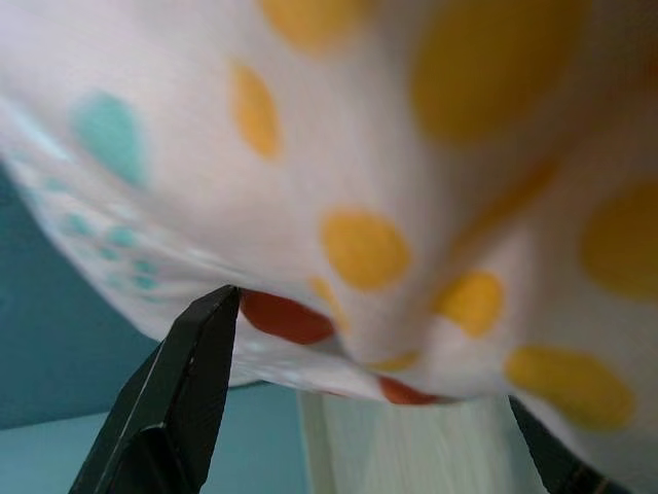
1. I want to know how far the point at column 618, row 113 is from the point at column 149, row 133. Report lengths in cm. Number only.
6.0
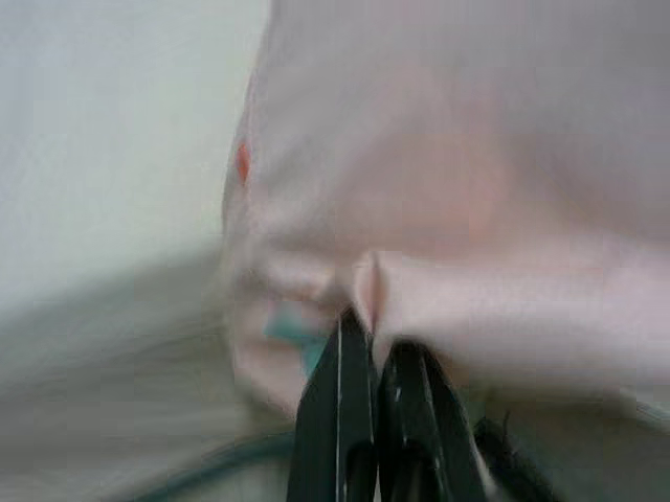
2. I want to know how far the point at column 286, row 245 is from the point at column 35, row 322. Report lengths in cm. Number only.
19.2
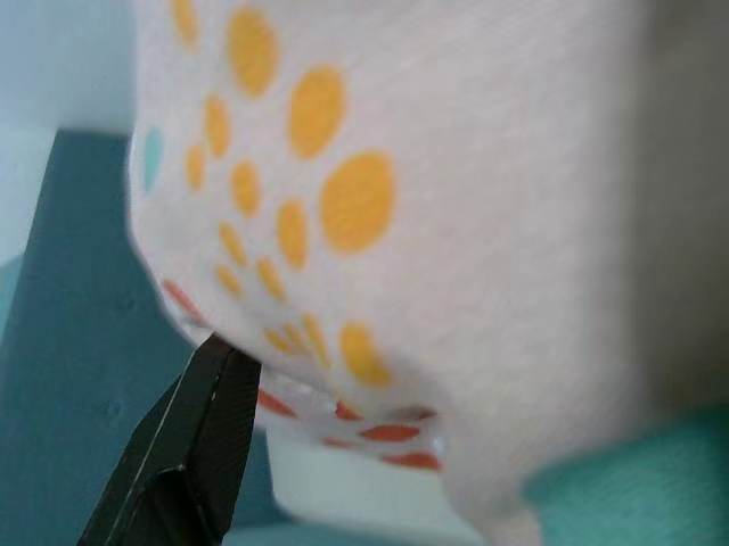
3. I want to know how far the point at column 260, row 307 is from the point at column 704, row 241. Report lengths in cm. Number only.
6.5
